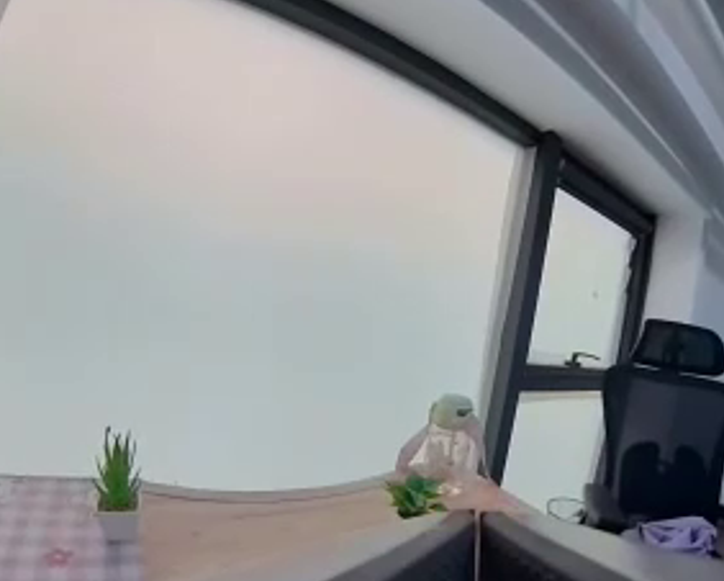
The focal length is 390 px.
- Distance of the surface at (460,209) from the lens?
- It's roughly 1200 mm from the lens.
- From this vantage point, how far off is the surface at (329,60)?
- Approximately 991 mm.
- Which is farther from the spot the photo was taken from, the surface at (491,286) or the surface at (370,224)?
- The surface at (491,286) is more distant.
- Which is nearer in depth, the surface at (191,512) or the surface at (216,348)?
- The surface at (191,512), I think.
